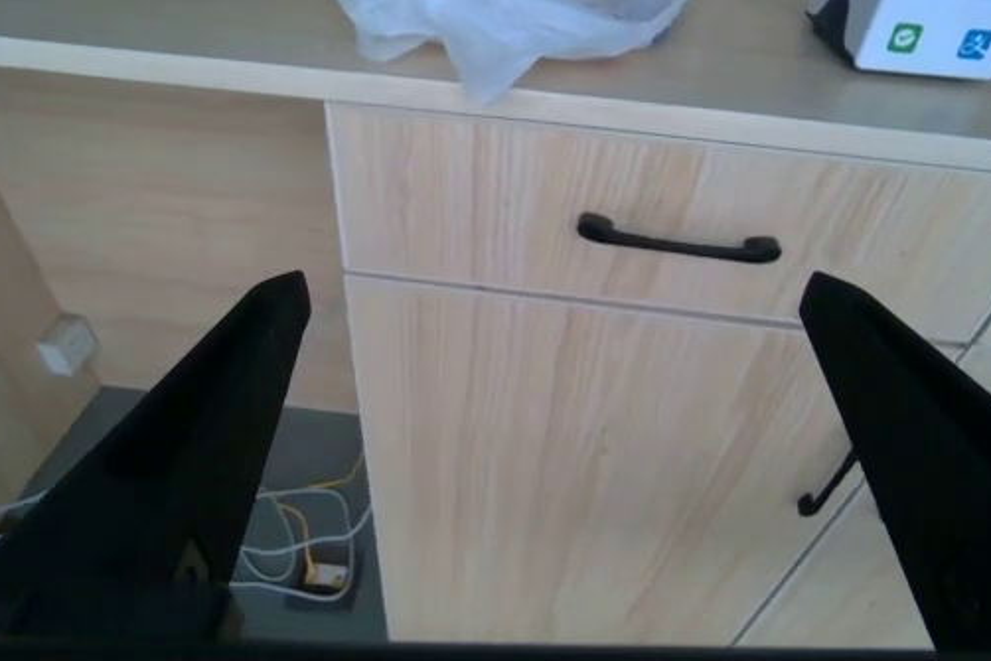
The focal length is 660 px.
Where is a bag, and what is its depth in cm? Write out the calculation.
Location: (545, 2)
Edge pixels: (356, 26), (668, 26)
Apparent span = 668 − 356 = 312 px
True span ≈ 18.9 cm
Distance = focal length × true span / apparent span = 660 × 18.9 / 312 = 40.0 cm
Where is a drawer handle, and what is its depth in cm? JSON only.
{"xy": [761, 247], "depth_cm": 43.2}
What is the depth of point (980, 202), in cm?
41.2
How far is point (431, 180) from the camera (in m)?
0.430
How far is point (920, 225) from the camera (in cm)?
42.5
